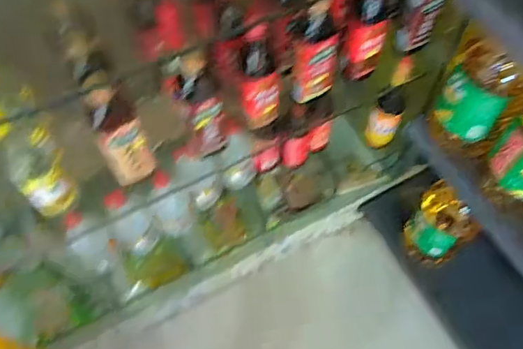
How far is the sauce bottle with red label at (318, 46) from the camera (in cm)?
84.7
